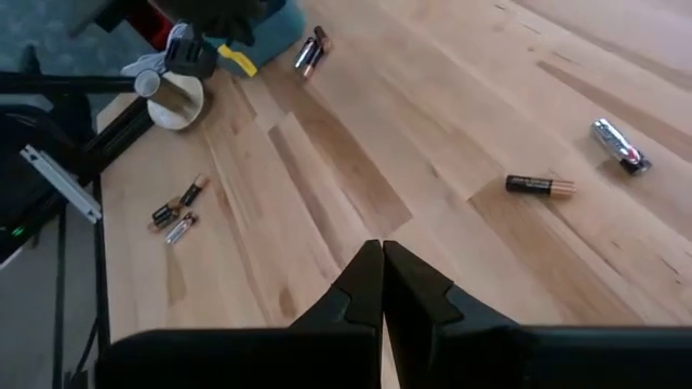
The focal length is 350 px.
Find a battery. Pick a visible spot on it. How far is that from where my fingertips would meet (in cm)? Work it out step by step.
Where the fingertips would meet: pixel (387, 254), depth ~ 10.9 cm
Battery: pixel (635, 163), depth ~ 25.2 cm
Forward = object depth - fingertip depth = 25.2 - 10.9 = 14.3 cm
Right of the fingertips ~ 19.3 cm
Down from the fingertips ~ -4.1 cm
Distance = sqrt(forward**2 + right**2 + down**2) = sqrt(14.3**2 + 19.3**2 + (-4.1)**2) = 24.4 cm
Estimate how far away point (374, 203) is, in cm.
35.0
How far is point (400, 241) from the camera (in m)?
0.32
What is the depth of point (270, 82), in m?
0.51
